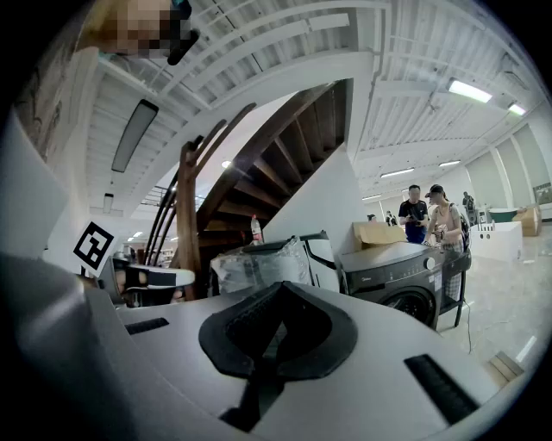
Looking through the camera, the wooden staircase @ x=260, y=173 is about 124 centimeters away.
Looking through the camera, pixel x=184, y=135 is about 108 centimeters away.
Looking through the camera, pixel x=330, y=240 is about 193 centimeters away.
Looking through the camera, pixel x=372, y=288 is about 56 centimeters away.
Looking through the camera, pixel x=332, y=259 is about 151 centimeters away.
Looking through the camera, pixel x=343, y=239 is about 188 centimeters away.
